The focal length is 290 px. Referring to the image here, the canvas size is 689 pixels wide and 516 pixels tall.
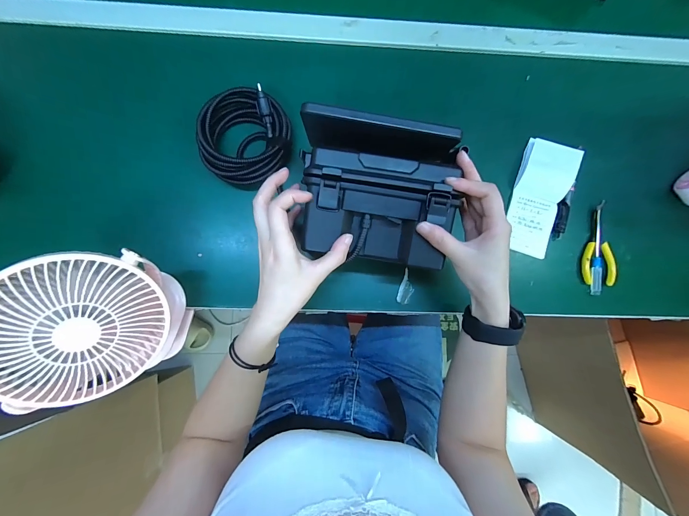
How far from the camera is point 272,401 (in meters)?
0.481

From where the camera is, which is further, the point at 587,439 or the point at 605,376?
the point at 587,439

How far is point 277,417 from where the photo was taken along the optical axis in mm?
441

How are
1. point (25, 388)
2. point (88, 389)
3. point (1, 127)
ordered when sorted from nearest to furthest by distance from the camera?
1. point (25, 388)
2. point (88, 389)
3. point (1, 127)

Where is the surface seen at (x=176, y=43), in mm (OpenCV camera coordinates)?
(-253, -323, 441)

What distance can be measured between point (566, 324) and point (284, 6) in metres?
1.276

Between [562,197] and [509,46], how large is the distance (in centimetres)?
25.1

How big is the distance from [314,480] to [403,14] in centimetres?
121.7

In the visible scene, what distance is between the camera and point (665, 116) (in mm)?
488

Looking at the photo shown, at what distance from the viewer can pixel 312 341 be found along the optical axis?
53.8cm

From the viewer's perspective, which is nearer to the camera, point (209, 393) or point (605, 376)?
point (209, 393)

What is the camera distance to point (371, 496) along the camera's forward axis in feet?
0.764

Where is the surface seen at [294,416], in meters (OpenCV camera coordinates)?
(-0.075, 0.237, 0.438)

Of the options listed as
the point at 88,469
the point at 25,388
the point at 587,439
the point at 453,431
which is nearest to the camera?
the point at 25,388

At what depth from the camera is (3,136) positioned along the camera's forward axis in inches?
16.29

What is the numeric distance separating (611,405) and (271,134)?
0.947 meters

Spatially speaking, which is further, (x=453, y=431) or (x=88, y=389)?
(x=453, y=431)

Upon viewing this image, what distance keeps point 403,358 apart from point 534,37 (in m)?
0.574

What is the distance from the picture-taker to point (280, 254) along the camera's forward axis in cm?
28.8

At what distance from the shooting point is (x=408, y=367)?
533 mm

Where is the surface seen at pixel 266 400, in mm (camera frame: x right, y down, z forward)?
(-130, 238, 489)

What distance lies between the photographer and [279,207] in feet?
0.952

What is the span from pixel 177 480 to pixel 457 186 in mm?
392
